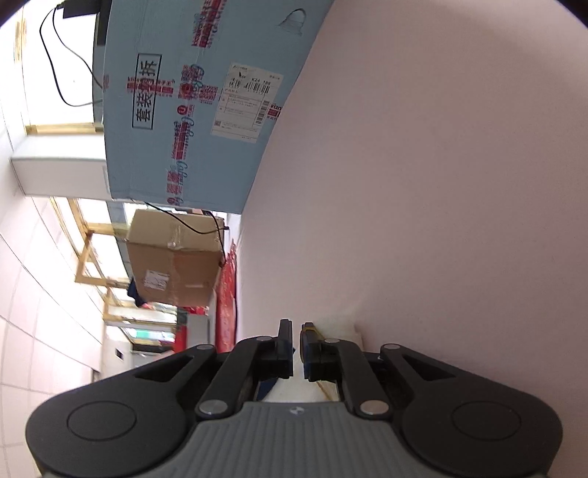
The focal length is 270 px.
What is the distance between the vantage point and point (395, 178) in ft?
0.456

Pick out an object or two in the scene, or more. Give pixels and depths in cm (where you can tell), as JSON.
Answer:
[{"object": "band", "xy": [316, 337]}, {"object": "bag", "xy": [342, 325], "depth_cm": 17.3}]

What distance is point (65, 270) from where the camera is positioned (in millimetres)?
2779

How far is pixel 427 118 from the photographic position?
115 mm

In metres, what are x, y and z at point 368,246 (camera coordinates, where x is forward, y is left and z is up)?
(0.158, -0.043, 0.008)

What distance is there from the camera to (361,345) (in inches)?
5.94

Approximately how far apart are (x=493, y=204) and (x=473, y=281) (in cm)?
3.1

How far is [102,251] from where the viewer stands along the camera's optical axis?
3.367m

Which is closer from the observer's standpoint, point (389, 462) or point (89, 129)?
point (389, 462)

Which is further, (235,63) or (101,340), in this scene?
(101,340)

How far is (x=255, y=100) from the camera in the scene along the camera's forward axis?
343mm

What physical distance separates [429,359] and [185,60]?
40.1 centimetres

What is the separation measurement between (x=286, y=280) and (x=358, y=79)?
20.0 centimetres

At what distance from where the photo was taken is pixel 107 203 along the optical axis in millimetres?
2721

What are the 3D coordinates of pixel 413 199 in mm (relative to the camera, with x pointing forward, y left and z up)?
(126, -59, 30)

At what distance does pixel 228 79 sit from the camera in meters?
0.308

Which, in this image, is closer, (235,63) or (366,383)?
(366,383)

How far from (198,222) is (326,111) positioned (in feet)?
2.057
